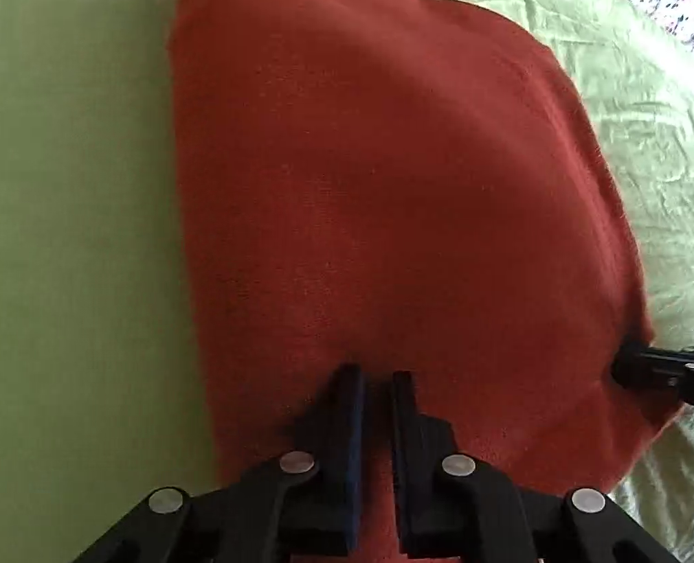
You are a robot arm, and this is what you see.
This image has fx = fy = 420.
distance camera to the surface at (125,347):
11.5 cm
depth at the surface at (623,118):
29.7 cm
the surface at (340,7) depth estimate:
15.5 cm
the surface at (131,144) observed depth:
13.9 cm
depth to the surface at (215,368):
11.3 cm
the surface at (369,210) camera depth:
13.0 cm
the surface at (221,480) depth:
11.2 cm
